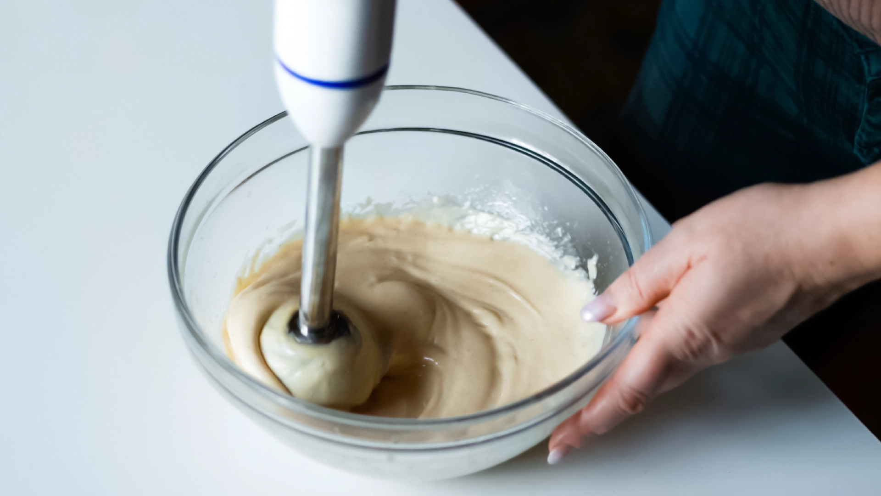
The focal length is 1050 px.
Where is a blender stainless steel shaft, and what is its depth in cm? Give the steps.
Position in the image: (320, 242)
Edge pixels: (315, 339), (327, 148)
Size in the image = sqrt((327 - 315)^2 + (339 - 148)^2) = 191 px
Physical size ≈ 8.1 cm
Depth = focal length * physical size / size in the image = 1050 * 8.1 / 191 = 44.5 cm
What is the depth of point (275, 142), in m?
0.549
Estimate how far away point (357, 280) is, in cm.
55.2
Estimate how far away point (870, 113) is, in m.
0.586
